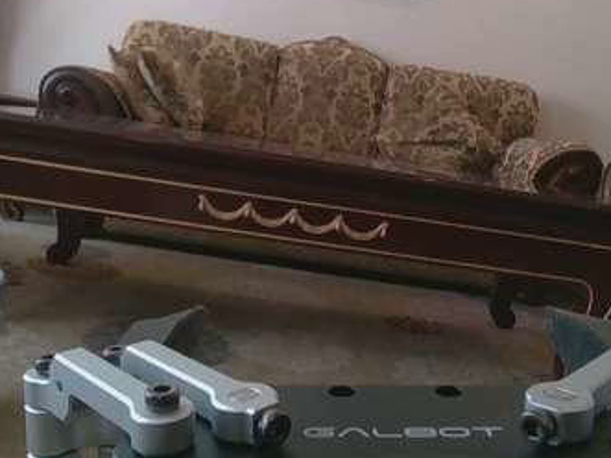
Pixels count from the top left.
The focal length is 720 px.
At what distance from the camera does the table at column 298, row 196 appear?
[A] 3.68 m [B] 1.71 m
B
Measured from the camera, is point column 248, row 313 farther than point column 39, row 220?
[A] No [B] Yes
A
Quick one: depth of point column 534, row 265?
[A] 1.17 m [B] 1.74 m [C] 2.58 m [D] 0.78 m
B
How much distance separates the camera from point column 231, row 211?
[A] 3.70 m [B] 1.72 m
B
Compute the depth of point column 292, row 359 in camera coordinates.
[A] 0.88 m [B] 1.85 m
B
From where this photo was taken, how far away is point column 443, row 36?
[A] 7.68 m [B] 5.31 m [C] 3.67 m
C
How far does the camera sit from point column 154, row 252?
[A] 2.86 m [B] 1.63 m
A
